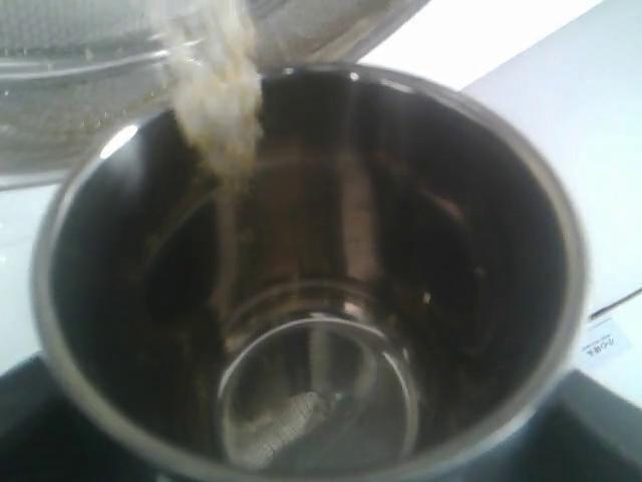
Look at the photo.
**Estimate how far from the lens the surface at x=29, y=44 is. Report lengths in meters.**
0.172 meters

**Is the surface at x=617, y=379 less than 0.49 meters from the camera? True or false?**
false

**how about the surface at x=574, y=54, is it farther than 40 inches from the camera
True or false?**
false

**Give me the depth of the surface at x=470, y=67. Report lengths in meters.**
0.481 meters

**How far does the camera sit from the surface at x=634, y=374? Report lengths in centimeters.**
82.5 centimeters

